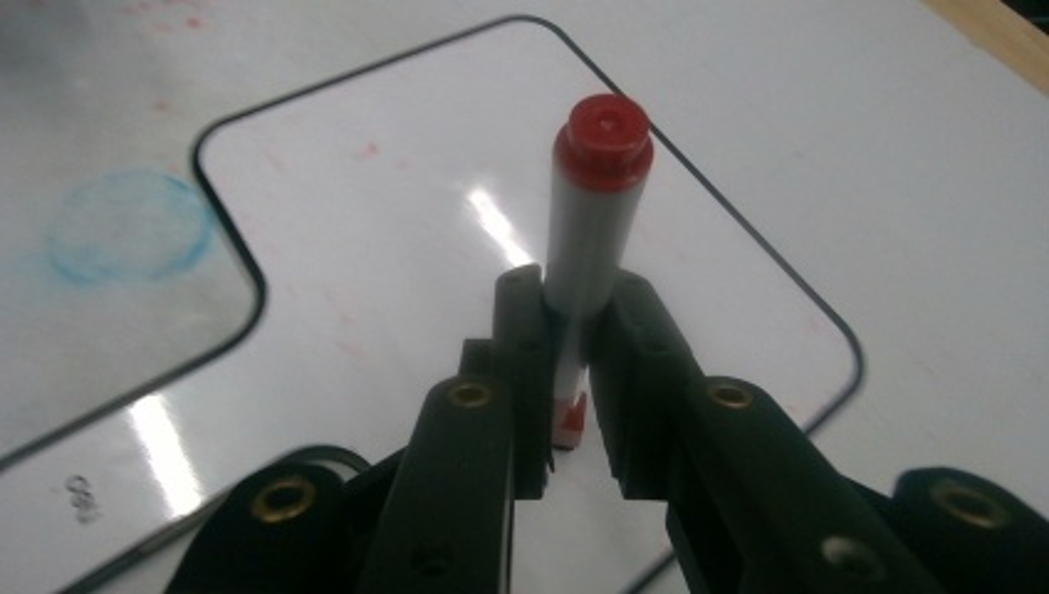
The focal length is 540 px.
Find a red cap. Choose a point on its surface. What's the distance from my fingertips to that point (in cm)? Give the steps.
Where the fingertips would meet: at (566, 328), depth ~ 11.2 cm
Red cap: at (602, 147), depth ~ 6.5 cm
Ahead = object depth - fingertip depth = 6.5 - 11.2 = -4.7 cm
Right of the fingertips ~ 0.1 cm
Down from the fingertips ~ -2.5 cm
Straight-line distance = sqrt(ahead**2 + right**2 + down**2) = sqrt((-4.7)**2 + 0.1**2 + (-2.5)**2) = 5.3 cm
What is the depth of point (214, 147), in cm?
18.8
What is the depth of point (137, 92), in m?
0.197
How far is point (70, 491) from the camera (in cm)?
13.8
